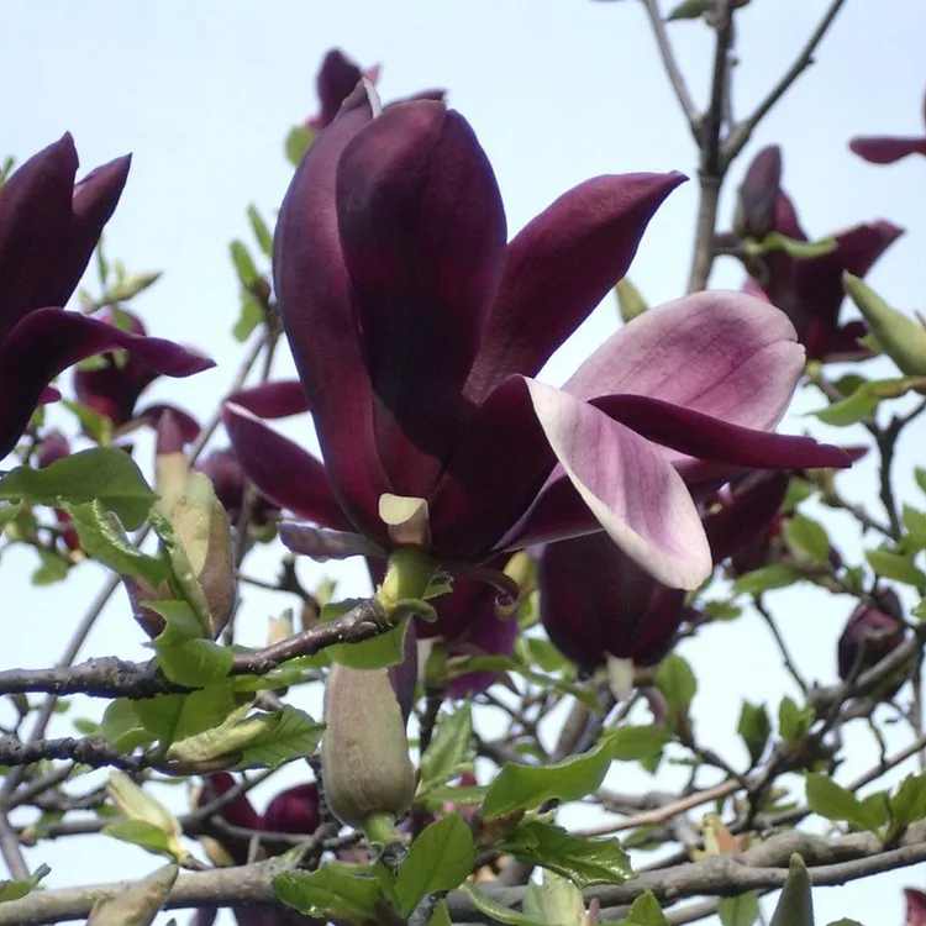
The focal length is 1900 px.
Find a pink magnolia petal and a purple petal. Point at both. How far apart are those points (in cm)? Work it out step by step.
Pink magnolia petal: at (714, 358), depth ≈ 38.5 cm
Purple petal: at (330, 321), depth ≈ 37.8 cm
Difference across the image ≈ 7.7 cm
Depth difference = 38.5 - 37.8 = 0.7 cm
Total distance = √(difference across the image² + depth difference²) = √(7.7² + 0.7²) = 7.7 cm
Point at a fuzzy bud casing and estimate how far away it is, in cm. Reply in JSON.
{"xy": [364, 747], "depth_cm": 40.9}
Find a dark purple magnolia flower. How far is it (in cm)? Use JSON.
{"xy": [477, 348], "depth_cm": 38.1}
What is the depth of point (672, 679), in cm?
72.9
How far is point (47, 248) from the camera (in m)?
0.411
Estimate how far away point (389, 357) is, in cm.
38.2
